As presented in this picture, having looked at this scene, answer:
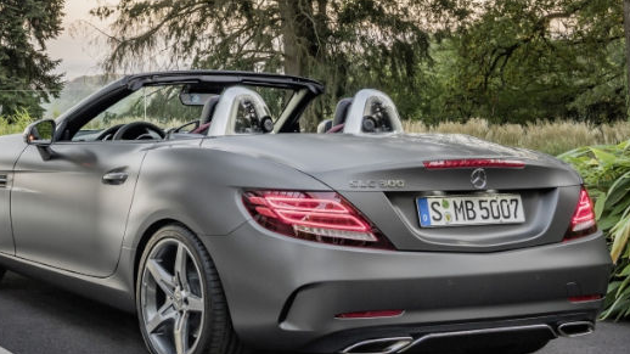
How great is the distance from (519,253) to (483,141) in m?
0.92

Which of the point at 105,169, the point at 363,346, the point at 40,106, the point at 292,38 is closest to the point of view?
the point at 363,346

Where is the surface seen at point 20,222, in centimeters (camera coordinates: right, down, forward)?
(-180, 27, 691)

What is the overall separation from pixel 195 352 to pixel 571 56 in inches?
1310

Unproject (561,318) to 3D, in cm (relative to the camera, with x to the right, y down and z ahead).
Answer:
(106, 61, 495)

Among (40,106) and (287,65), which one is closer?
(40,106)

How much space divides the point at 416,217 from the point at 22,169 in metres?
3.11

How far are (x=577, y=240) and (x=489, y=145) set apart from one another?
25.6 inches

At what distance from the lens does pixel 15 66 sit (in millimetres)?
46127

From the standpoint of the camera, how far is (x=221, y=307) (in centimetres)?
492

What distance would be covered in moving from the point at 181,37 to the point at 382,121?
63.2ft

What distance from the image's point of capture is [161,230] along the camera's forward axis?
5.33m

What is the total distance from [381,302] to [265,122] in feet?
5.58

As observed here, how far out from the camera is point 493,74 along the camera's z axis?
118ft

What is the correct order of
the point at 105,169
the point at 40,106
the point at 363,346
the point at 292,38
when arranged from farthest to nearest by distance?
the point at 292,38, the point at 40,106, the point at 105,169, the point at 363,346

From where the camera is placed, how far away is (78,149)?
6360mm

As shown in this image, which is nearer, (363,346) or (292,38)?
(363,346)

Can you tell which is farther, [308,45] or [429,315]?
[308,45]

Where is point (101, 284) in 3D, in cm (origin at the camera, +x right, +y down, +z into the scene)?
(-112, 56, 594)

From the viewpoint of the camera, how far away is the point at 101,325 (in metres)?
6.76

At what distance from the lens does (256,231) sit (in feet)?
15.4

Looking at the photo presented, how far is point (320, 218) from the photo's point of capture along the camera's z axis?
182 inches

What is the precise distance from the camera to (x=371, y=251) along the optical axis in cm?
457
